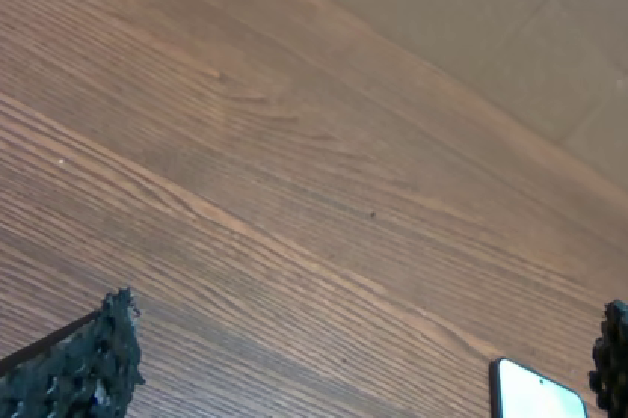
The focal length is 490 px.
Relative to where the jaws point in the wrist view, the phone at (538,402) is 20.8 centimeters down.
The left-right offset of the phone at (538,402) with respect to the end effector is 10.6 centimeters to the right.
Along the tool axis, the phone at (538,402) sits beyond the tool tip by 14.4 centimeters.
